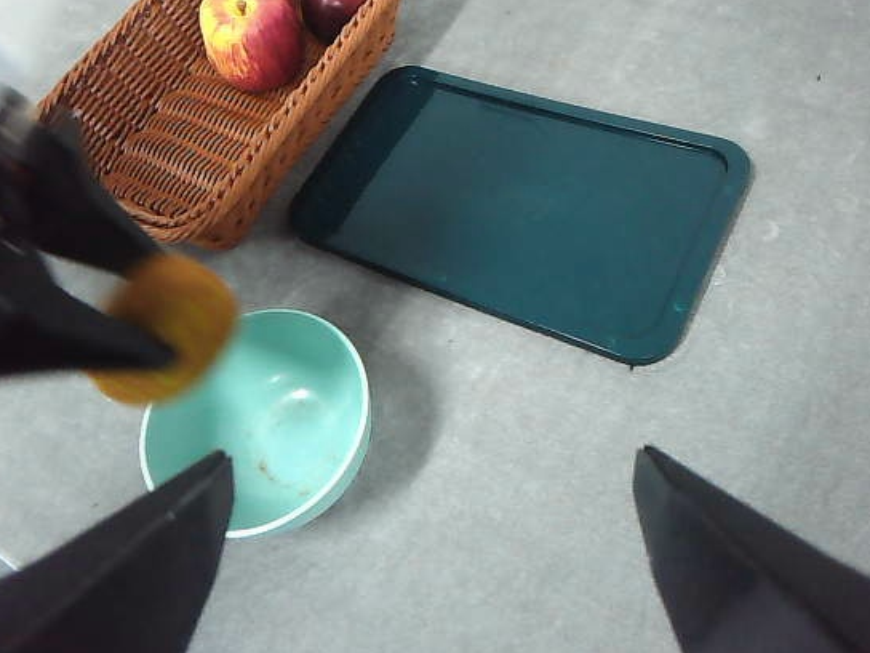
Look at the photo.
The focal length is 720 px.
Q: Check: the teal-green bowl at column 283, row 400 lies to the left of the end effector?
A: yes
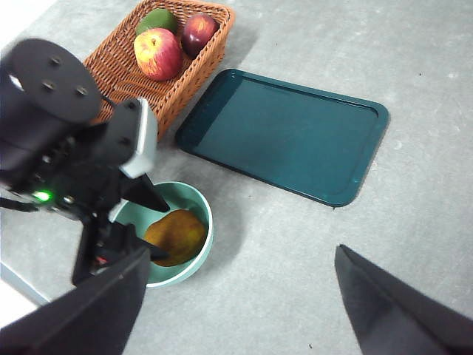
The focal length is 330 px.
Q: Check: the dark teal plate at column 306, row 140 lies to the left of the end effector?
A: no
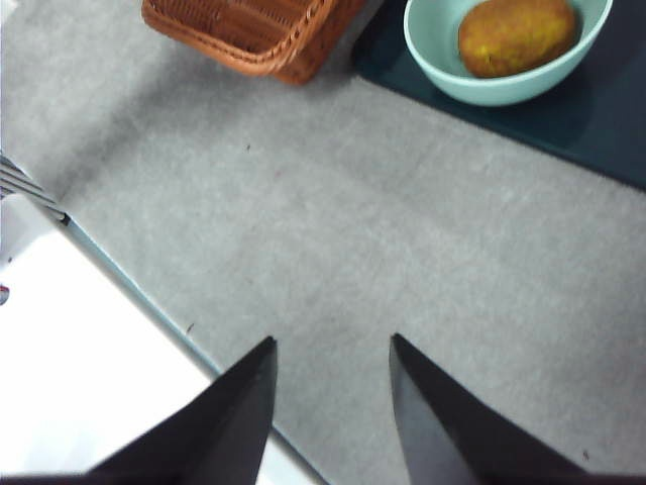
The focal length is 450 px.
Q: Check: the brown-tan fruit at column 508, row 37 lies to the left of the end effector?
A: no
